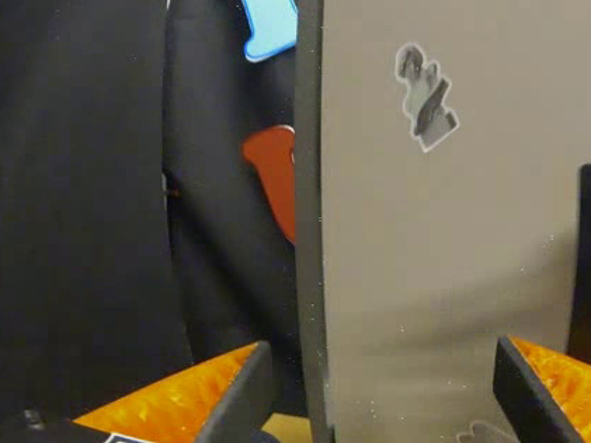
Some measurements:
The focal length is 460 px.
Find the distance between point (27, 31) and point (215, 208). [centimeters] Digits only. 57.3
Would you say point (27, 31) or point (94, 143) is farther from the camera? point (94, 143)
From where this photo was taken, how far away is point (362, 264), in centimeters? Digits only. 28.8
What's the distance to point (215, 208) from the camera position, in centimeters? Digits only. 99.6
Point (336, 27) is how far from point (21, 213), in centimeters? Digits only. 65.1
